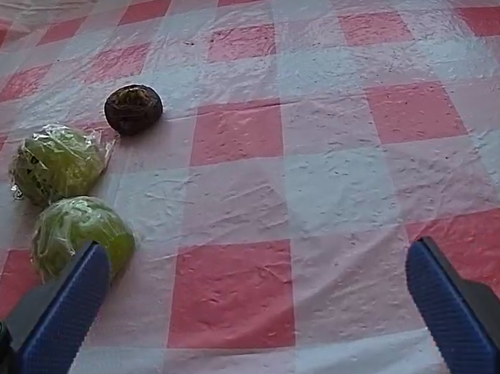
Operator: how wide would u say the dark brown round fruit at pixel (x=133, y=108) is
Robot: 3.9 cm
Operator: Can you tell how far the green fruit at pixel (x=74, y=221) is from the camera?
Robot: 18.2 cm
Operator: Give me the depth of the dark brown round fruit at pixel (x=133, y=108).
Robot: 26.7 cm
